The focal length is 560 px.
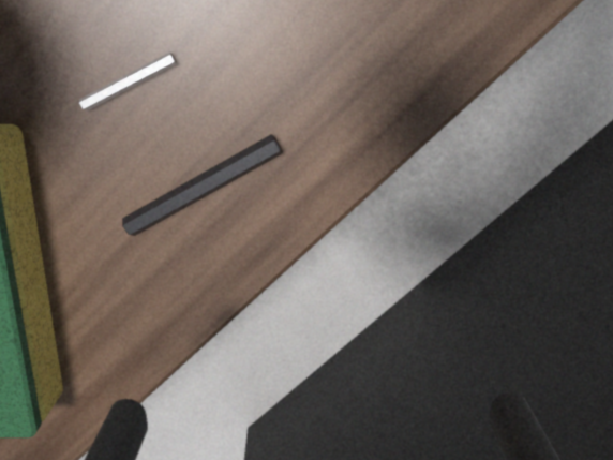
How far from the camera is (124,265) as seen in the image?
18.2cm

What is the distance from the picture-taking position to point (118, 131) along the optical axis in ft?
0.549

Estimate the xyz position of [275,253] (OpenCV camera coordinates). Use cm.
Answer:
(-1.0, 0.8, 18.2)

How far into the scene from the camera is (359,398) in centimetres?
77.3

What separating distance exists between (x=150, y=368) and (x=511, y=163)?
2.408 ft

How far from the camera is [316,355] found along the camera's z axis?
3.022 feet

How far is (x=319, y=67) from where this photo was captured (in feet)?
0.534

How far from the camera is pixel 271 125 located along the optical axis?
168 millimetres

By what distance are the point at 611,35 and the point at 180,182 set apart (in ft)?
2.581

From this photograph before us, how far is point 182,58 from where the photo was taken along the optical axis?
16.1 cm

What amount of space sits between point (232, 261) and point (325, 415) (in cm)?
67.7

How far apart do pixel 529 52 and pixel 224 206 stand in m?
0.720

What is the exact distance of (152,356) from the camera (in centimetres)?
19.3

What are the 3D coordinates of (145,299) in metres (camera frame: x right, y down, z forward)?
(-0.054, 0.023, 0.186)

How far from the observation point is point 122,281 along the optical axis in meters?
0.184

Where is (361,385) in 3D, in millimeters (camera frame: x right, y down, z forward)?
(78, 220, 792)
